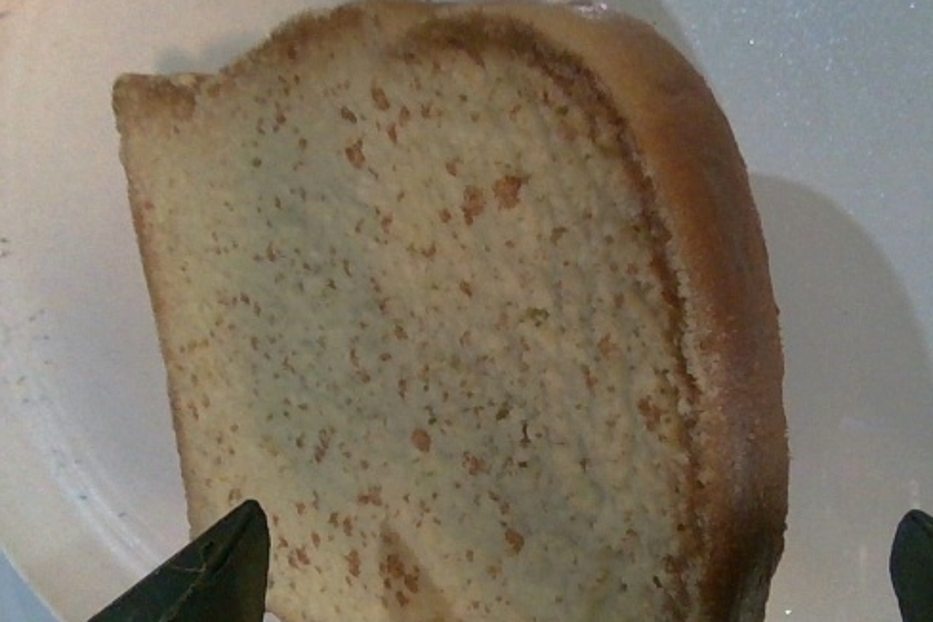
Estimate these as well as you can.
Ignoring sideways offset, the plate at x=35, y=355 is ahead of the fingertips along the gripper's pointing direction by 11 cm.
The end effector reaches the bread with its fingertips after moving 2 cm left, 3 cm up and 2 cm forward.
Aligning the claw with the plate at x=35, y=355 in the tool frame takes 15 cm left and 4 cm down.
